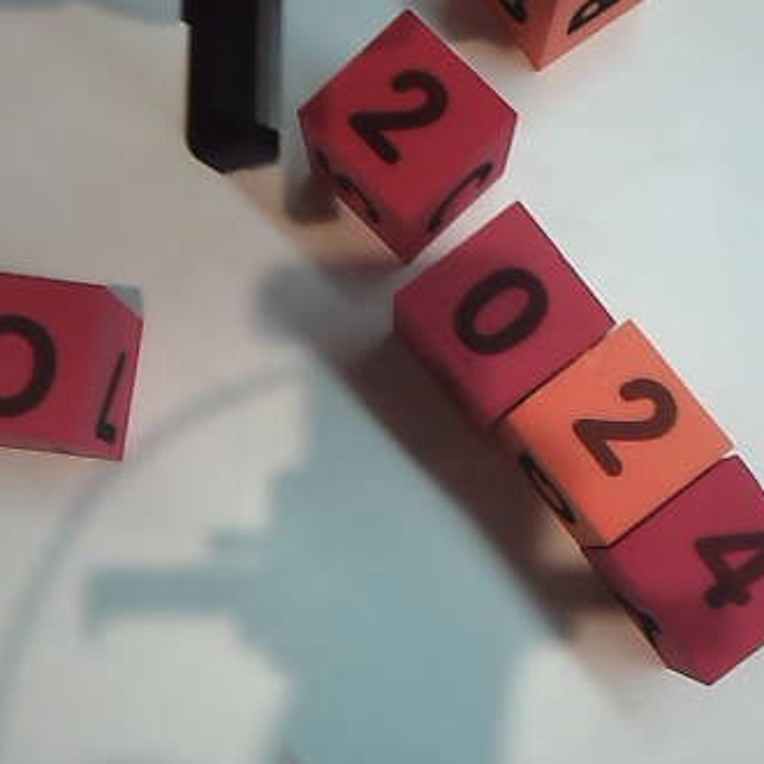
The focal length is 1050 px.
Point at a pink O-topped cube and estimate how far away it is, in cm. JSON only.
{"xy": [498, 313], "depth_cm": 32.7}
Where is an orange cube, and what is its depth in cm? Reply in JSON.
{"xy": [612, 436], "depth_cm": 32.3}
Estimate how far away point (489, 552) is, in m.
0.37
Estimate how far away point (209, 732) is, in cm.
35.8
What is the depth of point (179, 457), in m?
0.37
